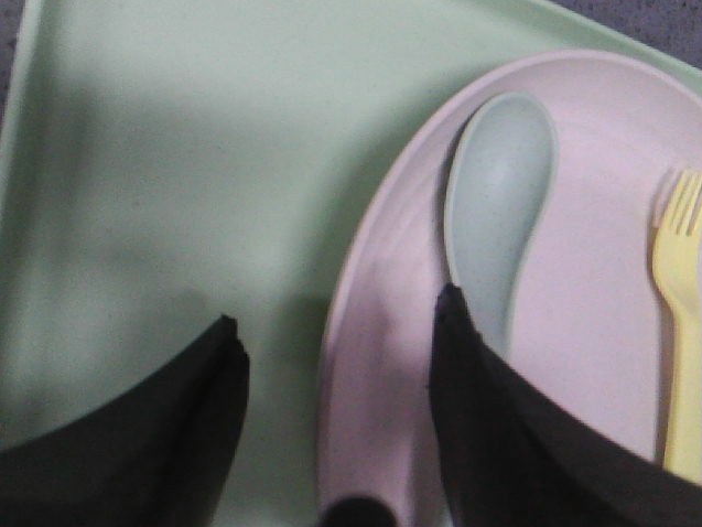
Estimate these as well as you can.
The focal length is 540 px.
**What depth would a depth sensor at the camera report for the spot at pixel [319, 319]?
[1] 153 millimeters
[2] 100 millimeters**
[1] 153 millimeters

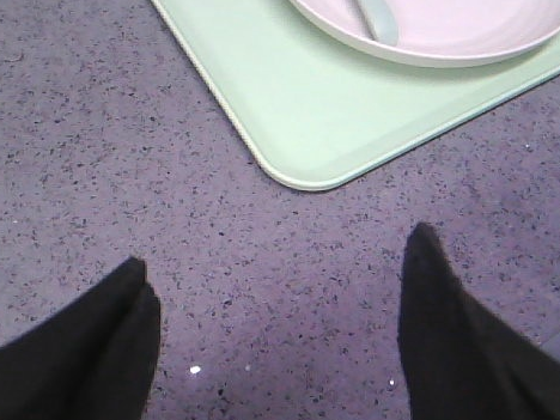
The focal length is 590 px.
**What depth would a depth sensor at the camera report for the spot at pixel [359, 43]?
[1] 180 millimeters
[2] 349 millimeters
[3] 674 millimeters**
[2] 349 millimeters

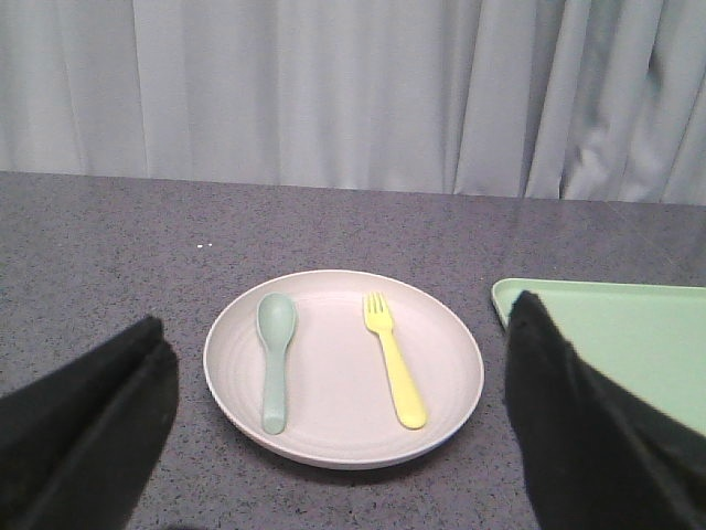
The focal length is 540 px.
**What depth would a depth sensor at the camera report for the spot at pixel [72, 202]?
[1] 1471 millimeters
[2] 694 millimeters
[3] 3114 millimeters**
[2] 694 millimeters

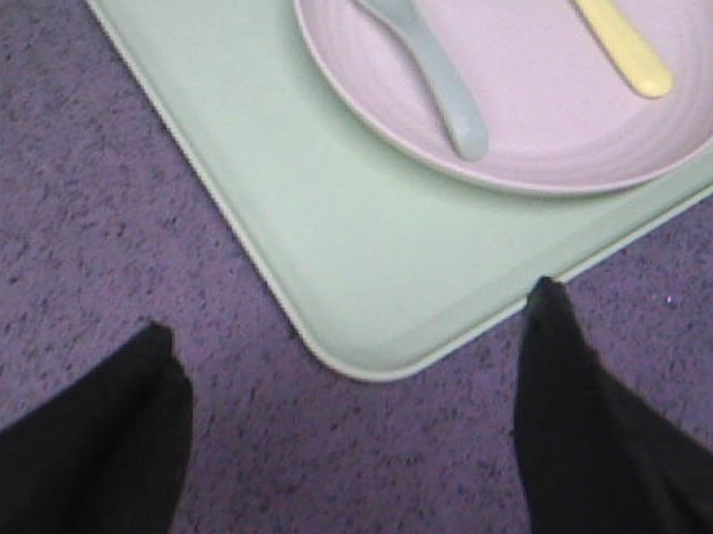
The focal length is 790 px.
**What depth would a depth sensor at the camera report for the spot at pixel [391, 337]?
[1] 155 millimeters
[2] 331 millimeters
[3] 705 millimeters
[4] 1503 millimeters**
[2] 331 millimeters

